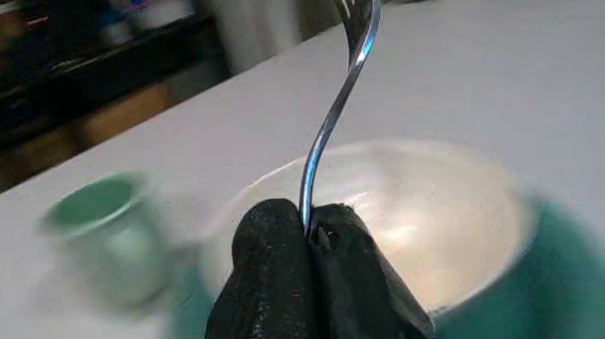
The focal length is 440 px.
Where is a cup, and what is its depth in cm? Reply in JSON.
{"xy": [103, 227], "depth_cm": 27.8}
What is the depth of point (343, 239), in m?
0.076
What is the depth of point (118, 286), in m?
0.306
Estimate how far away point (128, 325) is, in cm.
29.9
